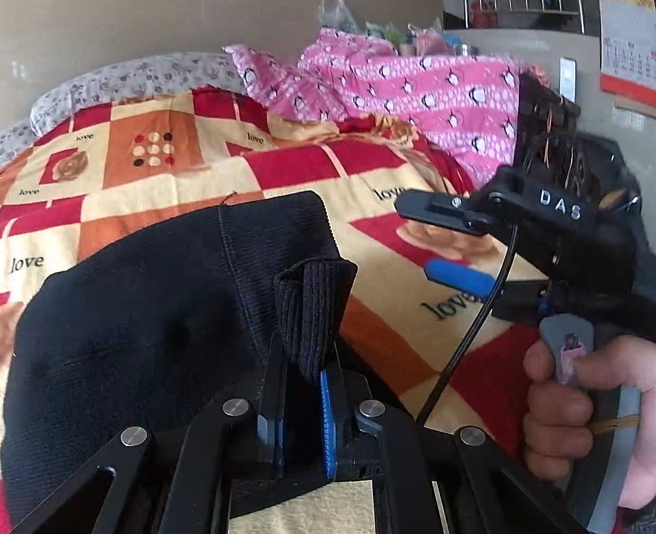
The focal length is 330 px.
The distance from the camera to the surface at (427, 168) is 65 cm.
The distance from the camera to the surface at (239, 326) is 14 cm.
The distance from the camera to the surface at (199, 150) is 78 cm.
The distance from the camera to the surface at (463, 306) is 25 cm.
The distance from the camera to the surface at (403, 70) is 96 cm.
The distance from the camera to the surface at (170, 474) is 6 cm.
